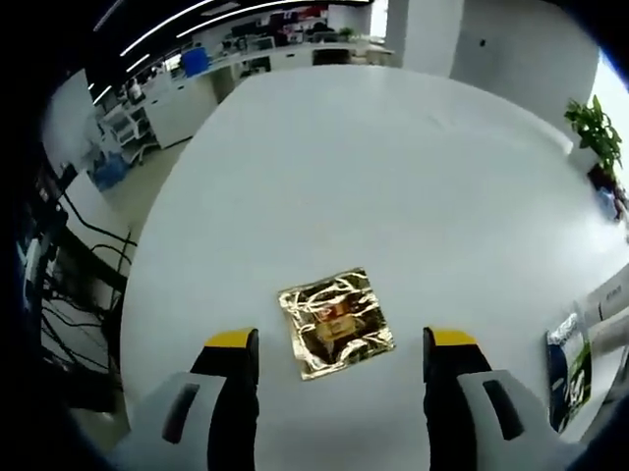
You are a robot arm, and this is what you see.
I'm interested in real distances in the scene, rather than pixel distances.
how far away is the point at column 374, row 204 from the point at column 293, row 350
13.7 centimetres
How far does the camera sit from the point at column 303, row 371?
11.2 centimetres
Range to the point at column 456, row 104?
37.9 centimetres
